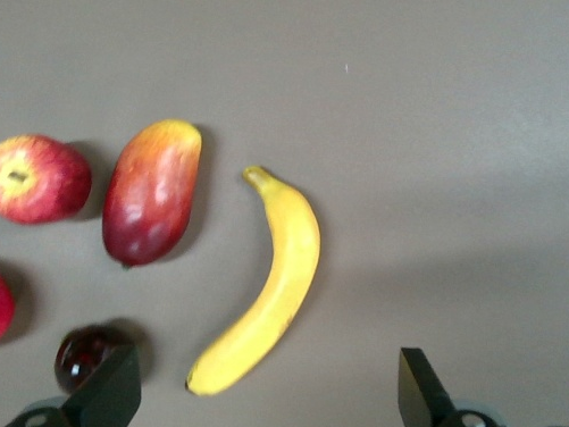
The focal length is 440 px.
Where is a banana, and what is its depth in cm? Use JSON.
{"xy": [270, 281], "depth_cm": 34.4}
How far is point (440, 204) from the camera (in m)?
0.37
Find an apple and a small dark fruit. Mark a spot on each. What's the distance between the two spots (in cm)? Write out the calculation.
Apple: at (34, 176), depth ~ 31.9 cm
Small dark fruit: at (84, 354), depth ~ 33.1 cm
Offset in the image plane ~ 13.8 cm
Depth offset = 33.1 - 31.9 = 1.2 cm
Straight-line distance = sqrt(offset in the image plane**2 + depth offset**2) = sqrt(13.8**2 + 1.2**2) = 13.9 cm
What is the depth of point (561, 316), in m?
0.37
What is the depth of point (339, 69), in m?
0.38
